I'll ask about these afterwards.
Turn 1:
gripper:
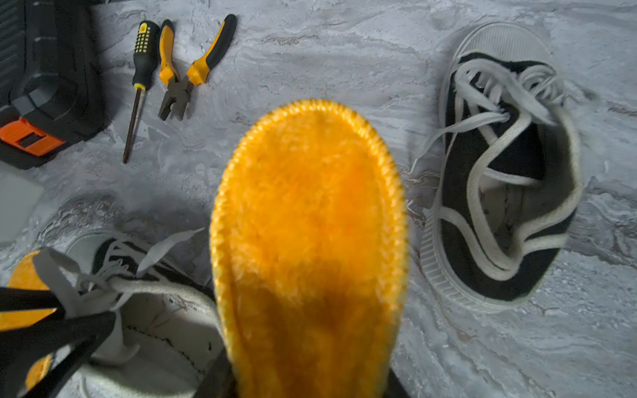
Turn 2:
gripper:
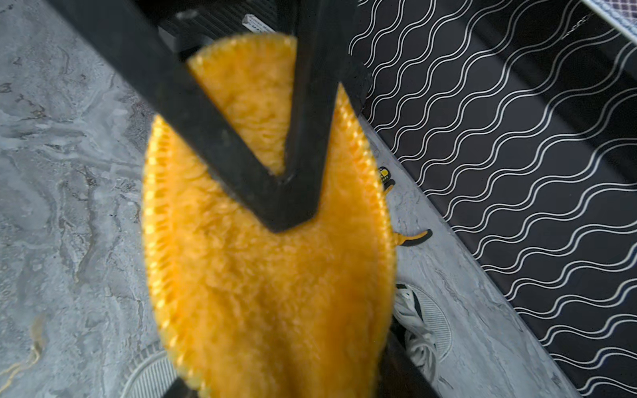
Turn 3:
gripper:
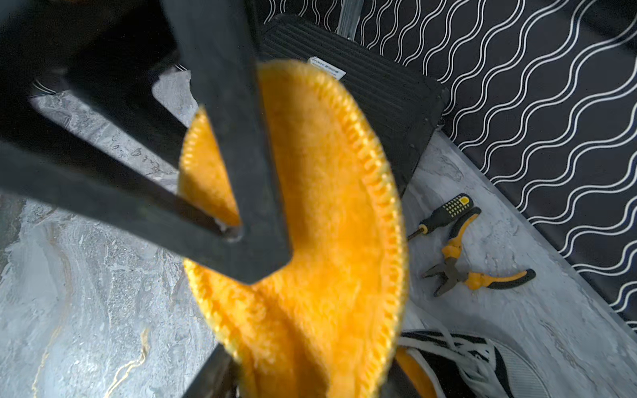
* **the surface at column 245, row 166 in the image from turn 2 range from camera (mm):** 66
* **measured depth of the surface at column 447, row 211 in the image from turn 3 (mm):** 408
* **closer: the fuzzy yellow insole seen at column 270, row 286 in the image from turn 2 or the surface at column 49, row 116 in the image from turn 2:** fuzzy yellow insole seen at column 270, row 286 in the image from turn 2
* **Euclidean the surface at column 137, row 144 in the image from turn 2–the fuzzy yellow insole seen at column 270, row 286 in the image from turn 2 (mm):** 315
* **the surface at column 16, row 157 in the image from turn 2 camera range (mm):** 241
